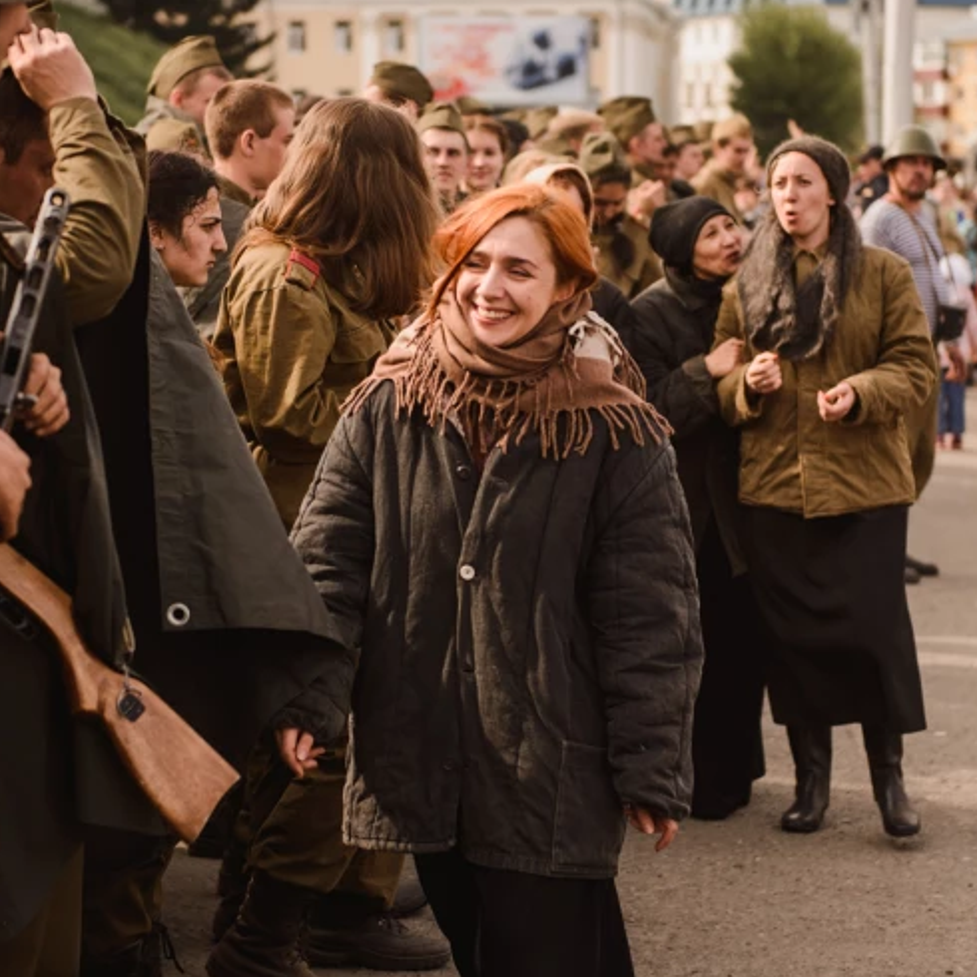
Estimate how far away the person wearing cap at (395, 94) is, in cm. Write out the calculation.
Opposite edges: (371, 72), (431, 102)
Physical span ≈ 28.8 cm
Apparent span = √((431 − 371)² + (102 − 72)²) = 67 px
Focal length ≈ 2490 px
Distance from the camera = focal length × physical span / apparent span = 2490 × 28.8 / 67 = 1070.3 cm
